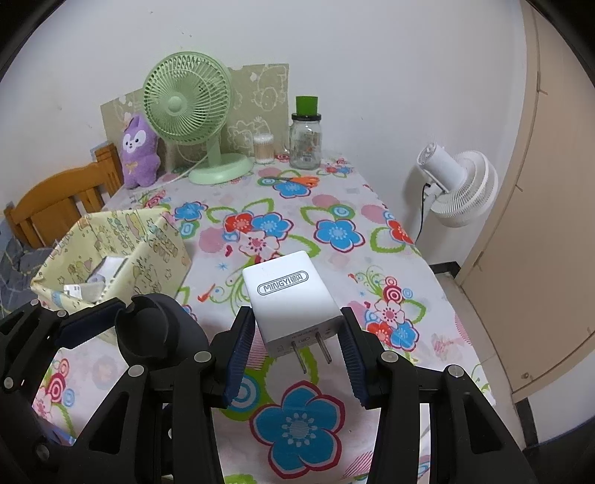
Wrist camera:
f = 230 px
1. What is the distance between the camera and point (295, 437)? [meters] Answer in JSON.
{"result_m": 0.157}
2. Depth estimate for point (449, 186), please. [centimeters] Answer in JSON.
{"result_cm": 58.0}
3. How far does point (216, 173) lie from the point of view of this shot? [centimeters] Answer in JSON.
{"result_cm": 50.1}
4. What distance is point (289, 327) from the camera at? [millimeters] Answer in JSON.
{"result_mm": 99}
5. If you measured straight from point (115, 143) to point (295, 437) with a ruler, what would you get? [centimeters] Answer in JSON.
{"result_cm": 85.4}
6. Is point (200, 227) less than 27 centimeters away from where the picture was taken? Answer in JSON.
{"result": false}
